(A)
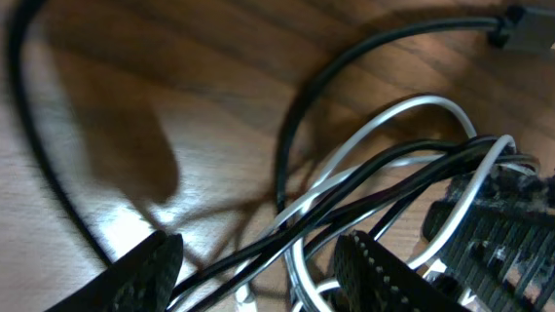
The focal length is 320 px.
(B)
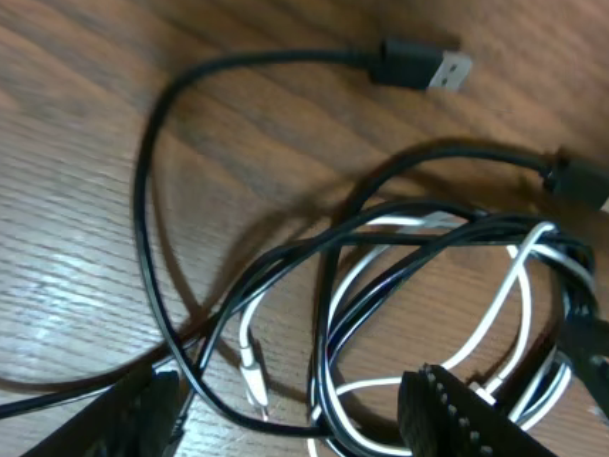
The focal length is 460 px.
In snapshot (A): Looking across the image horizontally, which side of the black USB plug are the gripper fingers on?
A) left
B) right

A) left

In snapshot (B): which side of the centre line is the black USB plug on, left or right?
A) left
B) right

B) right

